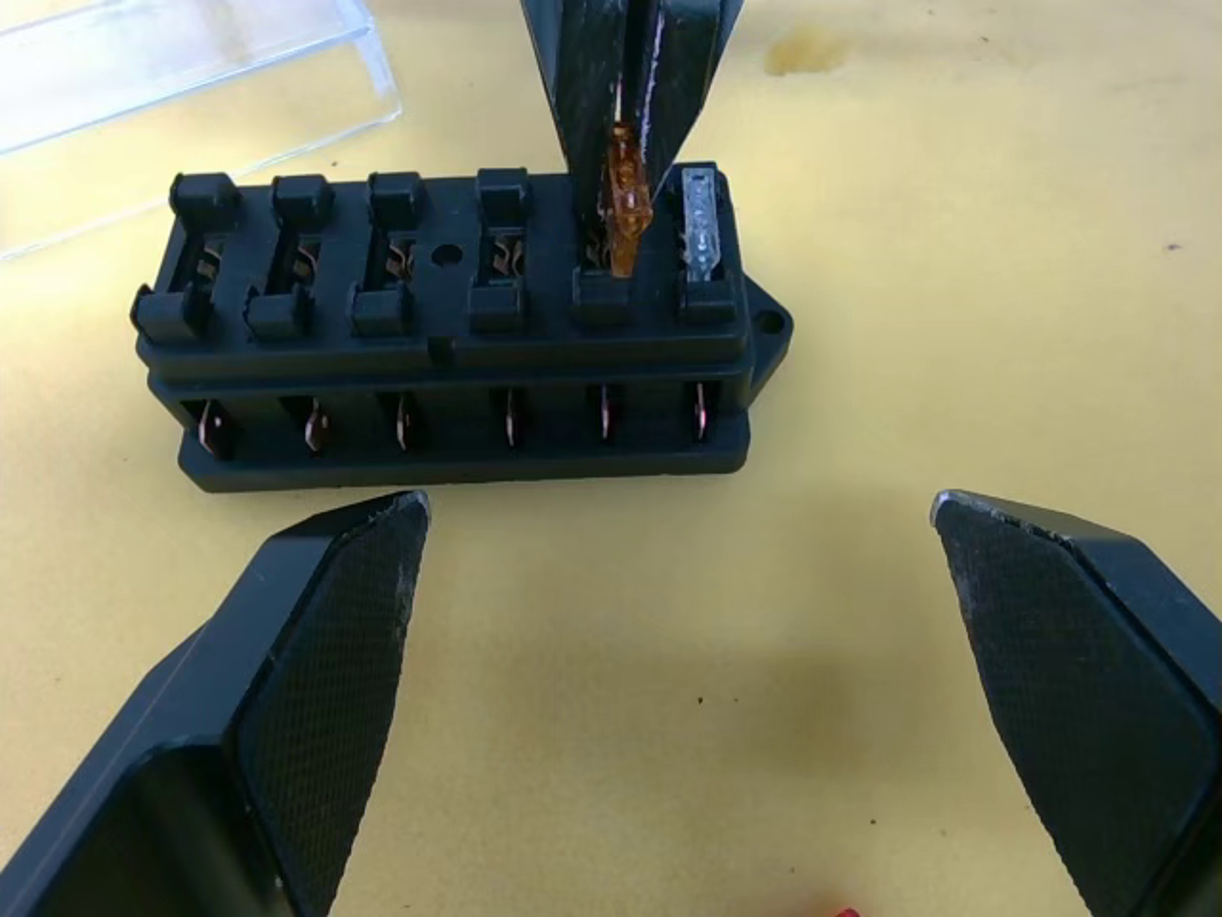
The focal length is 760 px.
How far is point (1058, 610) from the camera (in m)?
0.074
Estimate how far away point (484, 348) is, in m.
0.102
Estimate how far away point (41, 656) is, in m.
0.108
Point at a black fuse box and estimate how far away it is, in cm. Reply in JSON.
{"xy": [388, 329], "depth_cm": 10.2}
